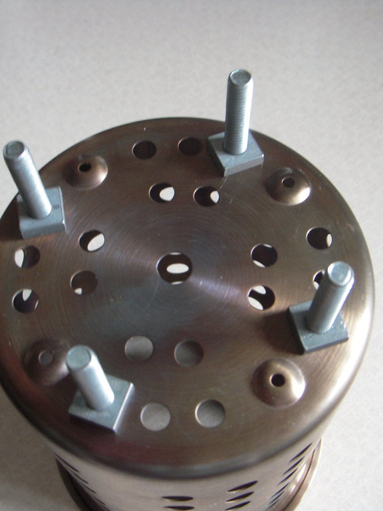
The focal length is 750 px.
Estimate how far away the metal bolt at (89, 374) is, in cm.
17.4
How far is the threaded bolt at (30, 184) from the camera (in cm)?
20.0
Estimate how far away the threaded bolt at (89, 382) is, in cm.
17.4
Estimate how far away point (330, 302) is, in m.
0.178
